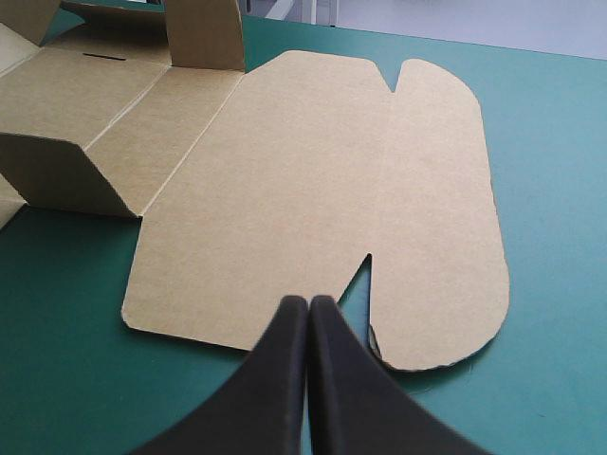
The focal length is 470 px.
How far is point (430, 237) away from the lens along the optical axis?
0.374 meters

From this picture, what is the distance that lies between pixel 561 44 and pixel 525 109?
0.951 feet

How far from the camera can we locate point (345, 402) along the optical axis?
0.240 feet

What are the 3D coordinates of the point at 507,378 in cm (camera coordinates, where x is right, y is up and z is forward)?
(12.4, -10.4, 28.4)

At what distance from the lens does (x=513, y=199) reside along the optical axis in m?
0.415

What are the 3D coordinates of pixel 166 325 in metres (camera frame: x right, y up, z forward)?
(-0.086, -0.077, 0.299)

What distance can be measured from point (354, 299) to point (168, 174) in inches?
8.04

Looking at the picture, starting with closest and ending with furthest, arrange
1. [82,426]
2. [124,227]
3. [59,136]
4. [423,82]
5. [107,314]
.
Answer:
[82,426] → [107,314] → [124,227] → [59,136] → [423,82]

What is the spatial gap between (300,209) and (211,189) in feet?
0.265

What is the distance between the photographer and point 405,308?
0.319m

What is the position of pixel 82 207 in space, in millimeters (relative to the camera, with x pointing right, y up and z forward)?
(-172, -1, 369)

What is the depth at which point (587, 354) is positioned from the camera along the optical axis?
0.981ft

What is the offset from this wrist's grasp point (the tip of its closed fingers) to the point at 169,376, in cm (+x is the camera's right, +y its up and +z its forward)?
(-7.9, -6.8, 15.2)

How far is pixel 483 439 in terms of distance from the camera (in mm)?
256

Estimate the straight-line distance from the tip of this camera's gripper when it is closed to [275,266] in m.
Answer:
0.220

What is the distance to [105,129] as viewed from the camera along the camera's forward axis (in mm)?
470

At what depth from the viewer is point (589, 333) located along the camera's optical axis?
31.2cm

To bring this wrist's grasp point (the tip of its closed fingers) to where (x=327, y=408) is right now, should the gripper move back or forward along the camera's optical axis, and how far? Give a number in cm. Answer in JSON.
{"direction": "back", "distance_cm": 5.0}

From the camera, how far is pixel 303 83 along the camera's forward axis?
56.5cm

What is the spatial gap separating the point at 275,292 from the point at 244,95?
0.288 metres

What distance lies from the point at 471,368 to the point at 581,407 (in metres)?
0.062

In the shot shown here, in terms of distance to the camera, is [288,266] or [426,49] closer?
[288,266]

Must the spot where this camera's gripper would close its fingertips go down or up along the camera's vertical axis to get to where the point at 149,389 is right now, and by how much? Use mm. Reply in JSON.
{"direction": "down", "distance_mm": 73}

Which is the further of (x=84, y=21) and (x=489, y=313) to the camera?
(x=84, y=21)

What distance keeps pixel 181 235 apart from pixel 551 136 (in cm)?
39.3

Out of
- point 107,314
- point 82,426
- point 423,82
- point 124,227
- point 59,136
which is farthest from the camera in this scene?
point 423,82

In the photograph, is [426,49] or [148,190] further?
[426,49]
